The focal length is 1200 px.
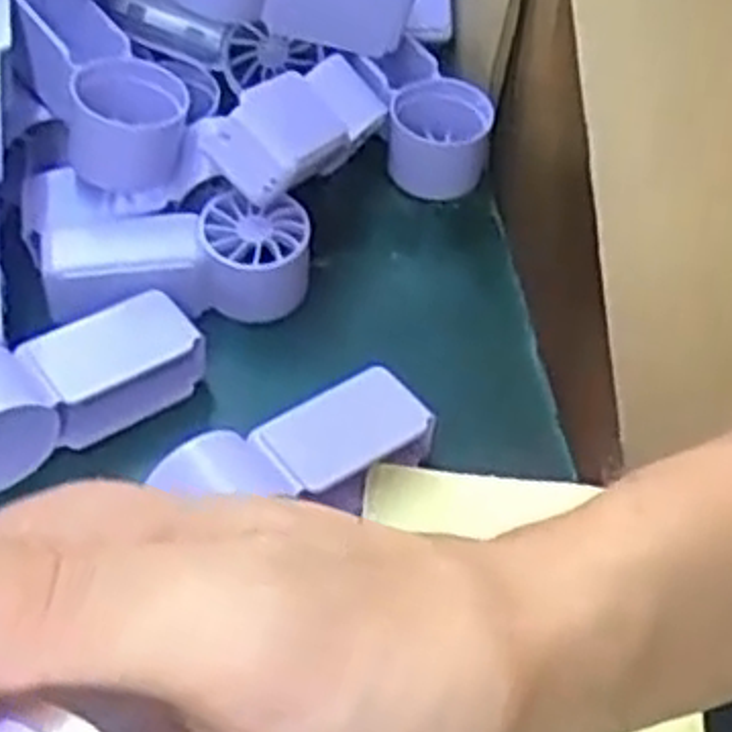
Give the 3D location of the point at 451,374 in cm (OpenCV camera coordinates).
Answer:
(3.1, 0.3, 43.3)

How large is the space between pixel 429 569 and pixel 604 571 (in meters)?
0.039

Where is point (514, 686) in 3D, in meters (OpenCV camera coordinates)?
(0.024, 0.052, 0.196)

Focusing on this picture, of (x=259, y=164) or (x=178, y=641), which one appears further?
(x=259, y=164)

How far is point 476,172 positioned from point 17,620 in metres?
0.329

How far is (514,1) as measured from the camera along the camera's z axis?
449mm

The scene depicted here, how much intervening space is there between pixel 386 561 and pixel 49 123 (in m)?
0.300

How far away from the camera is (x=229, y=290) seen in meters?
0.428

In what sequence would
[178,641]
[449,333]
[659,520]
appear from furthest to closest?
[449,333] → [659,520] → [178,641]

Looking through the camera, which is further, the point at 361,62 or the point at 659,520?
the point at 361,62

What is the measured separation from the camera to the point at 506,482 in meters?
0.399

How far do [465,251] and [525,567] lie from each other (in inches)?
10.25

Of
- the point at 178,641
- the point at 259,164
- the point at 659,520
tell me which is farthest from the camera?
the point at 259,164

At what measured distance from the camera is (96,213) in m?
0.427

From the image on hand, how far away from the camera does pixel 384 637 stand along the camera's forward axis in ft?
0.601

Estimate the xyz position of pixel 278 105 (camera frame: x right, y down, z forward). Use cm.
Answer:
(-3.1, -9.1, 42.0)

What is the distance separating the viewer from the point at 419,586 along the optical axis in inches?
7.76

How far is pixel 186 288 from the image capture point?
16.64 inches

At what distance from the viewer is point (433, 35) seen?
51.6cm

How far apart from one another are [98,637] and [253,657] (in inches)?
0.87

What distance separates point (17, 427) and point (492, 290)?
17.8 centimetres

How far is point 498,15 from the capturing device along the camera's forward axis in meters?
0.467

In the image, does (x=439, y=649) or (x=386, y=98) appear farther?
(x=386, y=98)
